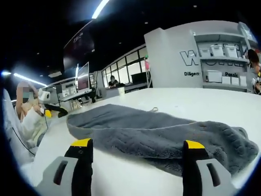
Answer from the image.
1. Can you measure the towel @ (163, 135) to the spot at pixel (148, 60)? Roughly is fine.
298 centimeters
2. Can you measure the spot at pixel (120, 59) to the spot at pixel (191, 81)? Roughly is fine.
418 centimeters
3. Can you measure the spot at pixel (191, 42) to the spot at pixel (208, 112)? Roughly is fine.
256 centimeters
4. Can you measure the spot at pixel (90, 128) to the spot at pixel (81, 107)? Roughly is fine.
52 centimeters
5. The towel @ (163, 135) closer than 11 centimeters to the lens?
no
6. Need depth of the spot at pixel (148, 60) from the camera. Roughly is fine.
271 centimeters
